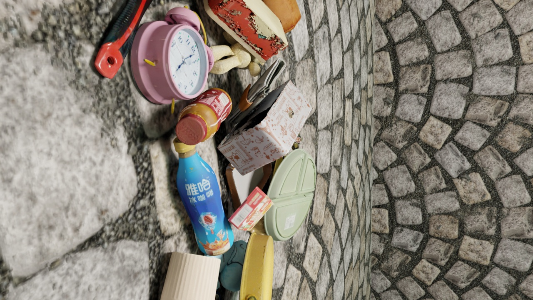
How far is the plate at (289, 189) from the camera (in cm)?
91.1
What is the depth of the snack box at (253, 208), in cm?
70.5
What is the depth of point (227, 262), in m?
0.721
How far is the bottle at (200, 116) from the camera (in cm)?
58.3
